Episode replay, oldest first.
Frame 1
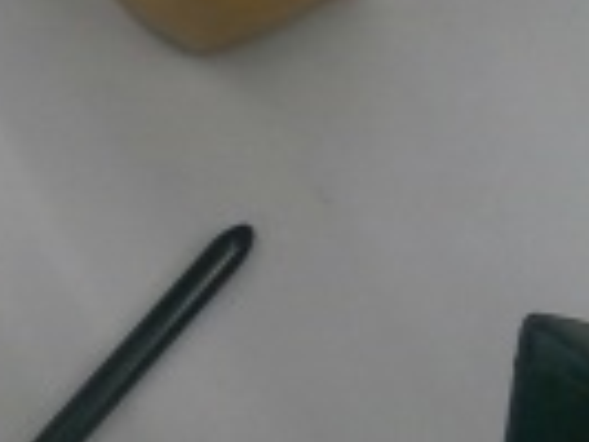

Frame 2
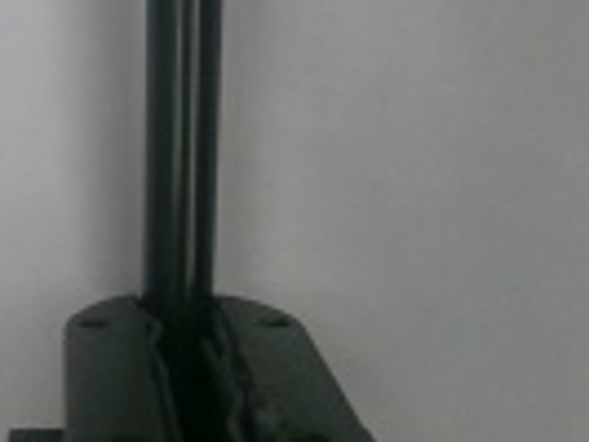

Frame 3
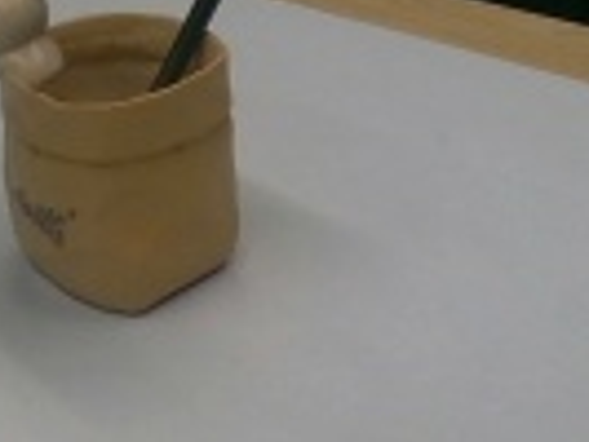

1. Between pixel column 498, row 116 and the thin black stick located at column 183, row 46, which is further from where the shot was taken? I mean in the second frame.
Pixel column 498, row 116.
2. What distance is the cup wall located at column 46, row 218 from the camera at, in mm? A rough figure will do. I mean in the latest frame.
~309 millimetres.
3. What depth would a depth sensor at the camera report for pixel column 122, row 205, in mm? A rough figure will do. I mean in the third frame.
~297 millimetres.
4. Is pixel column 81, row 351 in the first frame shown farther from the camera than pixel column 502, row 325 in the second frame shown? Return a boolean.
True
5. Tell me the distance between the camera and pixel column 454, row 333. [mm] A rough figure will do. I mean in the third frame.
~313 millimetres.
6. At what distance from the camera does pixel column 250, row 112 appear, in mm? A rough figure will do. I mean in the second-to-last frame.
~113 millimetres.
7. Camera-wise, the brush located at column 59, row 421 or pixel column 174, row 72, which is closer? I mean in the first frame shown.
The brush located at column 59, row 421.
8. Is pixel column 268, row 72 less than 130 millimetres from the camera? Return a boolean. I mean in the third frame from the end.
False
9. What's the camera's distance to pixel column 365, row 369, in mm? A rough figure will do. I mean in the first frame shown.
~199 millimetres.
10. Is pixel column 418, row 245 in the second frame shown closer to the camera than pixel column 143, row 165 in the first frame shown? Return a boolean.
True
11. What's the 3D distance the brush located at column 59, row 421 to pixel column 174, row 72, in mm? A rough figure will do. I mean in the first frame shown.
~77 millimetres.
